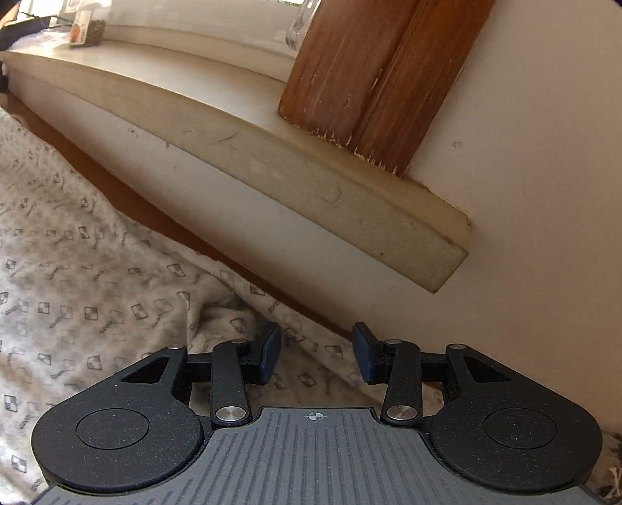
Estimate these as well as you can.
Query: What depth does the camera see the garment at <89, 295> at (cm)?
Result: It's 12.6 centimeters away.
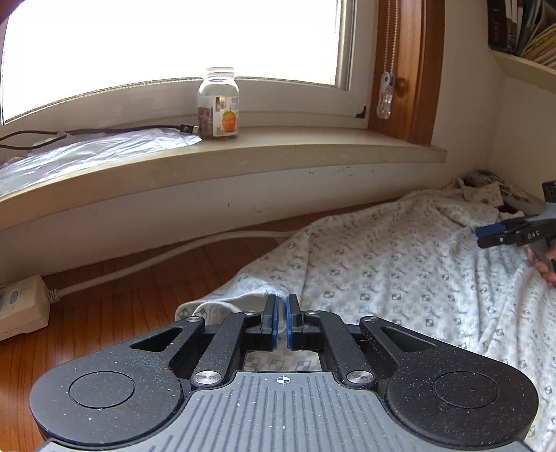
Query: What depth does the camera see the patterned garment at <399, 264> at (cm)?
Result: It's 27.1 centimeters away.
